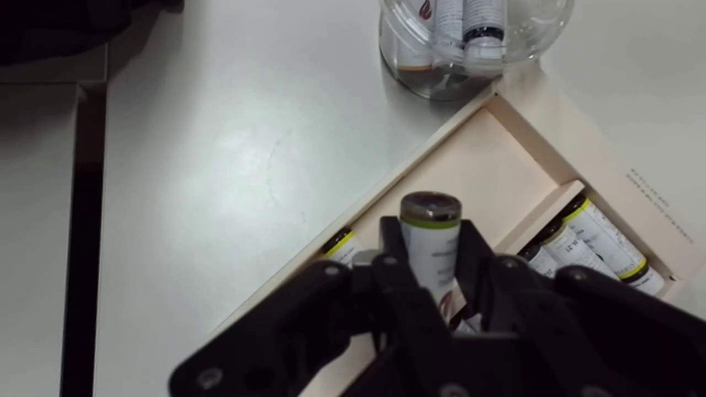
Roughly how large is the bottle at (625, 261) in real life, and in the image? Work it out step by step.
Real size ≈ 8.1 cm
Edges: (569, 203), (656, 293)
Size in the image = √((656 - 569)² + (293 - 203)²) = 125 px
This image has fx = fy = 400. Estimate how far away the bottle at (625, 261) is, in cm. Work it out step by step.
Distance = focal length · real size / size in the image = 400 · 8.1 / 125 = 25.9 cm
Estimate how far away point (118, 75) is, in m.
0.296
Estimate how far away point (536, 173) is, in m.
0.298
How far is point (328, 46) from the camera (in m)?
0.308
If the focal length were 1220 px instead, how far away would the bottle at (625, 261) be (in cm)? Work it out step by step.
Distance = focal length · real size / size in the image = 1220 · 8.1 / 125 = 79.1 cm
